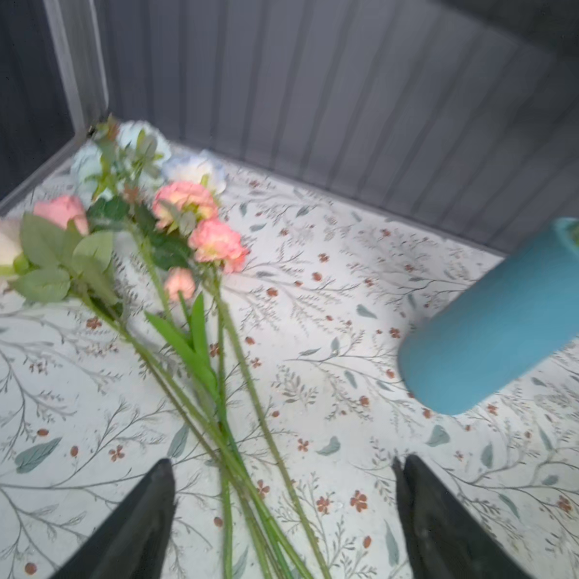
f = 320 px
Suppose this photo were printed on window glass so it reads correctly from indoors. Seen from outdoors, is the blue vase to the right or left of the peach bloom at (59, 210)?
left

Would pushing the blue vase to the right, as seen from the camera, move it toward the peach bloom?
no

